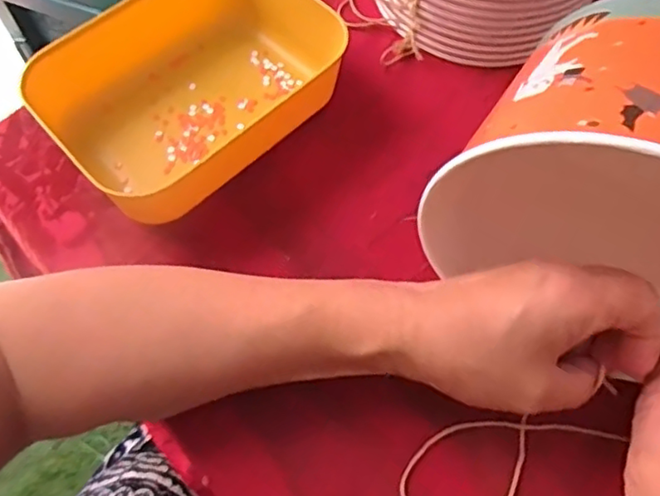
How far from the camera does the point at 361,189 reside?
0.403 m

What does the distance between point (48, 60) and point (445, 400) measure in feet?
1.043

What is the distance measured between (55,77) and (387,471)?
1.019 feet

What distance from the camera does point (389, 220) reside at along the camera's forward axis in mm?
396

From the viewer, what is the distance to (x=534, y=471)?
33.3 cm

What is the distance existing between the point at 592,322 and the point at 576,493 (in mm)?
103

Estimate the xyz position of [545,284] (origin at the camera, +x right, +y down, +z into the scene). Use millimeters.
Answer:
(96, 15, 285)

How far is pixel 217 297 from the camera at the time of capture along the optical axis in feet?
1.002

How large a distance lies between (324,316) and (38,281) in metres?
0.147

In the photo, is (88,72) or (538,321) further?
(88,72)

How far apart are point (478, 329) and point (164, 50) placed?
0.301 metres

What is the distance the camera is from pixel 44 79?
0.375m

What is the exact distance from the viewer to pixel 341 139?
1.394 feet

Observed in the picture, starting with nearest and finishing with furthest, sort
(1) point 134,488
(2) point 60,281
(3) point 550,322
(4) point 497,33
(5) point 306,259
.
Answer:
(3) point 550,322, (2) point 60,281, (5) point 306,259, (4) point 497,33, (1) point 134,488

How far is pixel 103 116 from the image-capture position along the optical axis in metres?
0.413

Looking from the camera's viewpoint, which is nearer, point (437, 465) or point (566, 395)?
point (566, 395)

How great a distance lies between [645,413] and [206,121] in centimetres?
30.8

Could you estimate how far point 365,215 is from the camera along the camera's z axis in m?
0.394

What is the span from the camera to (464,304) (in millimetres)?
298

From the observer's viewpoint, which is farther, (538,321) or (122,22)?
(122,22)

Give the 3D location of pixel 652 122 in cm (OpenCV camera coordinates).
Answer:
(12.2, -4.9, 23.6)

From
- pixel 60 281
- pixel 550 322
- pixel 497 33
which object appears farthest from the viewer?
pixel 497 33

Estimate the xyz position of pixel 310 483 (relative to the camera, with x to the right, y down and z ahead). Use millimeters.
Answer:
(-11, 118, 330)
